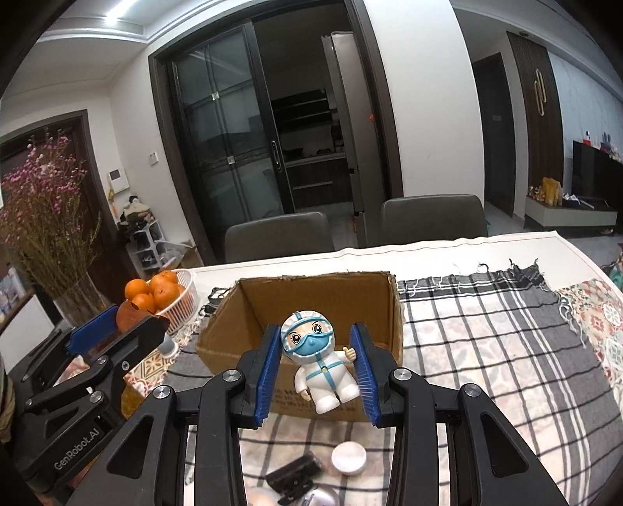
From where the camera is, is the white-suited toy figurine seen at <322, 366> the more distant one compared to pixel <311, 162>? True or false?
False
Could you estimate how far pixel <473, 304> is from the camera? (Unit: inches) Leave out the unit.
15.9
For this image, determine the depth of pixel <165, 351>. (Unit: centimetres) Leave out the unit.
43.2
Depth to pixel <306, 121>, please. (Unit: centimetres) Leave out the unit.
300.7
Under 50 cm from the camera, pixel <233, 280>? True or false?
False
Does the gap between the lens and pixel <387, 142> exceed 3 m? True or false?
False
